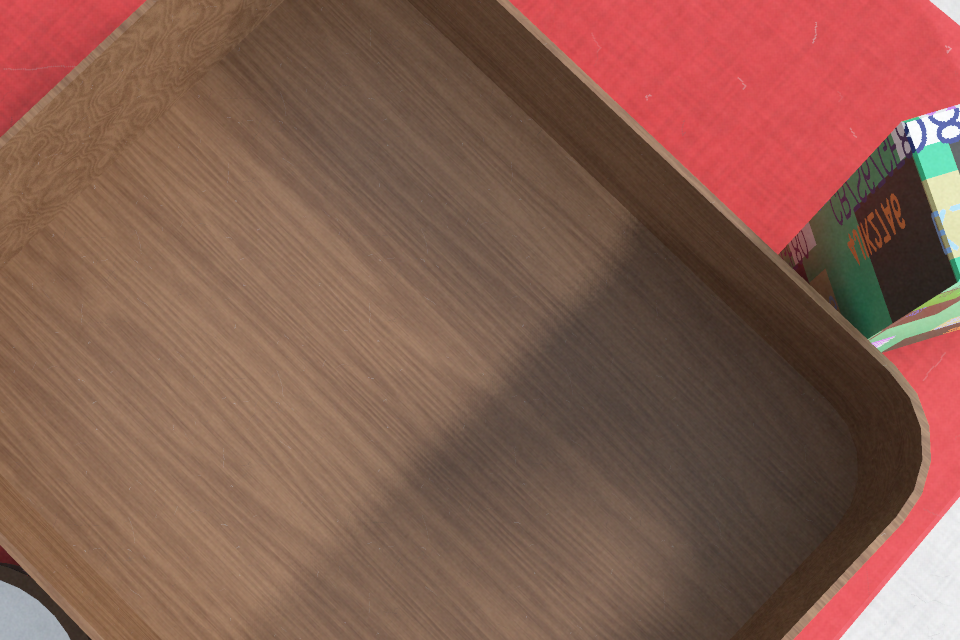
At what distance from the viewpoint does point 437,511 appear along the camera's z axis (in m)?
0.548

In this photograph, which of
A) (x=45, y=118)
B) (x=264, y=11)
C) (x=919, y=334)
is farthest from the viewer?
(x=264, y=11)

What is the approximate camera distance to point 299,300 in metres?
0.558

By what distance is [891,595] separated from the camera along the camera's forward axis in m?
1.172

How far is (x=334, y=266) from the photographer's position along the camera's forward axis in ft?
1.838

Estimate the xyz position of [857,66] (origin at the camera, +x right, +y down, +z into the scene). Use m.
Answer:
(0.127, -0.085, 0.576)

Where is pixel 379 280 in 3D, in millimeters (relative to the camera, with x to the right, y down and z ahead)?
(-33, -13, 560)

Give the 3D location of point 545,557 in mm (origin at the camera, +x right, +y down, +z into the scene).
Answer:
(21, 76, 546)

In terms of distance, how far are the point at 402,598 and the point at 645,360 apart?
10.9cm

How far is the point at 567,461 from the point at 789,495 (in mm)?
72

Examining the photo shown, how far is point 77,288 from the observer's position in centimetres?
55.8

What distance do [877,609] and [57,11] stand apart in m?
0.784

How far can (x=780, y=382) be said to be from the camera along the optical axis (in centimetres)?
55.6

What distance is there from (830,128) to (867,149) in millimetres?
14

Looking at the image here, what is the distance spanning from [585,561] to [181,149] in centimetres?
18.9

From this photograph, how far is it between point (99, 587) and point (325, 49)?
7.47 inches

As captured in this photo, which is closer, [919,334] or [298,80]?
[919,334]

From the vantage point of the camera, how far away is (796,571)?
0.542 meters

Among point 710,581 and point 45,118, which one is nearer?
point 45,118

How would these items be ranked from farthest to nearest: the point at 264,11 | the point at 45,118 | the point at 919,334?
the point at 264,11 > the point at 919,334 > the point at 45,118

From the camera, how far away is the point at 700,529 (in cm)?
54.8

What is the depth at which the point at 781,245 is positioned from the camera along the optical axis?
56.6 cm
